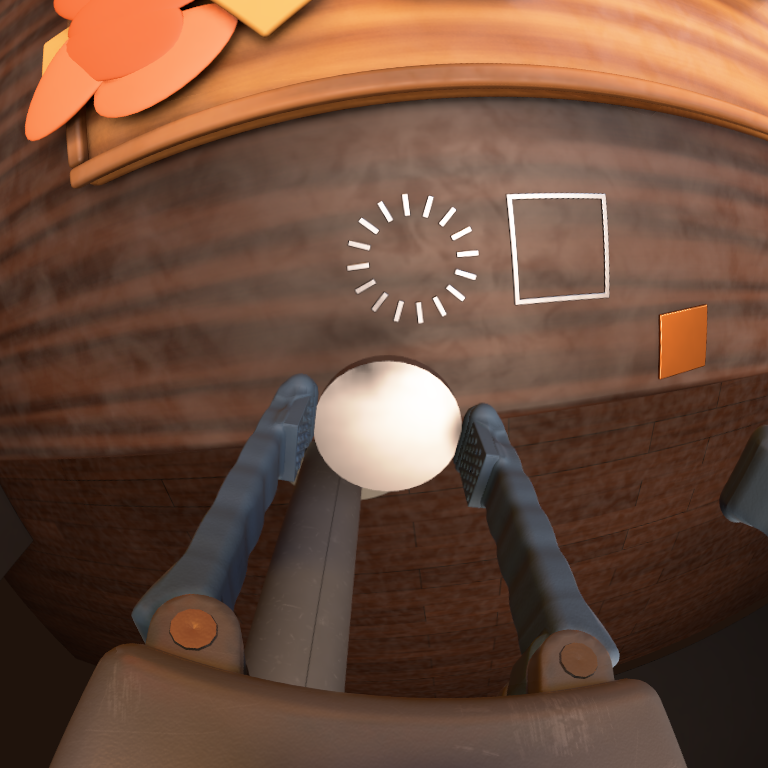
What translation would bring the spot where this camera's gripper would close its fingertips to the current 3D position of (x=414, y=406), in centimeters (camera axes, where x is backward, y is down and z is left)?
(0.7, -0.8, -1.1)

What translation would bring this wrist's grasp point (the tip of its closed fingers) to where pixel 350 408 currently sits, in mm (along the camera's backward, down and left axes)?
(7, -7, 16)

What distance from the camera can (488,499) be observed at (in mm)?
141

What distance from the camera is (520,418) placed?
116.5 centimetres

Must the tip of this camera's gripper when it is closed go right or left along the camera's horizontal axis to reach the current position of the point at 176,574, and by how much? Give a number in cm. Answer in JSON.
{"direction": "left", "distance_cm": 4.6}

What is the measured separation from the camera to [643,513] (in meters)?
1.34

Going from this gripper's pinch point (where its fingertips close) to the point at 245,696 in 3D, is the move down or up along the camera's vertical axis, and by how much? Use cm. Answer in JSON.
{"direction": "down", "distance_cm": 2.6}

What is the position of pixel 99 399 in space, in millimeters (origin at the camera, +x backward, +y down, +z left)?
(-334, 16, 292)

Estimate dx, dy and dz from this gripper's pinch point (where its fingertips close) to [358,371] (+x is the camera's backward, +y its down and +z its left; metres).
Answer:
(0.013, -0.023, 0.012)

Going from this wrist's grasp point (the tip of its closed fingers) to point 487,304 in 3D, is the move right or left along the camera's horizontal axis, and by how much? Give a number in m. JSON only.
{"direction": "right", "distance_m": 0.079}

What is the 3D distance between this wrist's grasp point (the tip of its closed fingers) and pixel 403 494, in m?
1.16

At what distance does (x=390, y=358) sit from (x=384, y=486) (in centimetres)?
6.3

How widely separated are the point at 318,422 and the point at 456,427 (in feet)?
0.20

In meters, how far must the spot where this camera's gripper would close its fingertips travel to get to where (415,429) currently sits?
0.01

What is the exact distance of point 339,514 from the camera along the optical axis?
69.7cm

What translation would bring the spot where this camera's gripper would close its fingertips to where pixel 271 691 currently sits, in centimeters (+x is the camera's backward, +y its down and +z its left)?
(13.3, 2.6, 1.8)

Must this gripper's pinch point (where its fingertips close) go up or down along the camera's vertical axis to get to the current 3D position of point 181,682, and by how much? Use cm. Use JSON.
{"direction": "down", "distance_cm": 2.5}

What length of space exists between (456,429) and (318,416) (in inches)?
2.41

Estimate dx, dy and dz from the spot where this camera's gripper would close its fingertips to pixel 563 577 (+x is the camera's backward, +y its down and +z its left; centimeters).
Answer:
(8.9, 3.3, -4.5)

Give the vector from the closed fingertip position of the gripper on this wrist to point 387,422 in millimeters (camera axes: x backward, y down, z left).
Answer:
(4, -1, 0)
